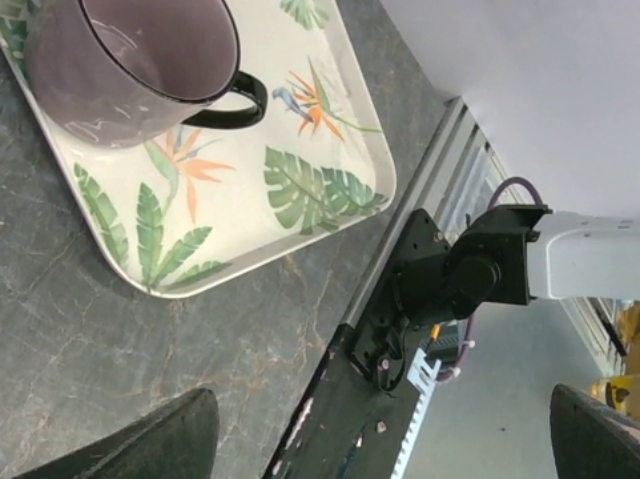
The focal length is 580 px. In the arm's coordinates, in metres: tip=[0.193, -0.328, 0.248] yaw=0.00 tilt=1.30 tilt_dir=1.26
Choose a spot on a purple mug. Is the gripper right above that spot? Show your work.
Purple mug: pixel (91, 63)
Spot straight below the gripper: (47, 442)
Offset right in the image ≈ -0.034 m (as if seen from straight overhead; perspective puts the point's pixel right of the landing spot)
Offset up in the image ≈ 0.172 m
Image right, in the arm's axes = (cos(yaw), sin(yaw)) = (cos(0.00), sin(0.00)) = (1.000, 0.000)
Image up, in the arm's axes = (-sin(yaw), cos(yaw)) = (0.000, 1.000)
Move = offset right × image right + offset up × image up = -0.034 × (1.000, 0.000) + 0.172 × (0.000, 1.000) = (-0.034, 0.172) m
Goal = tip + move = (0.193, -0.328) + (-0.034, 0.172) = (0.159, -0.156) m
Distance to move = √((-0.034)² + 0.172²) = 0.175 m
Lined up (within 0.02 m)? 0.175 ≥ 0.02, so no
